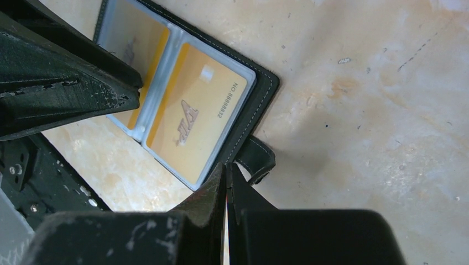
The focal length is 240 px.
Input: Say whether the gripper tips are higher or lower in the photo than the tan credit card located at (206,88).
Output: Lower.
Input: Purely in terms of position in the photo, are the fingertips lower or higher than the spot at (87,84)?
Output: Lower.
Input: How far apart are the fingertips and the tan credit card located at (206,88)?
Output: Roughly 0.055 metres.
